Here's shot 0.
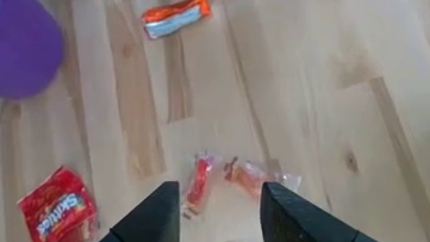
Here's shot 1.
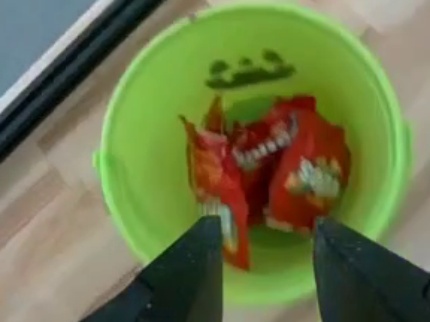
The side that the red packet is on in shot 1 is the right.
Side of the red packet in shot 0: left.
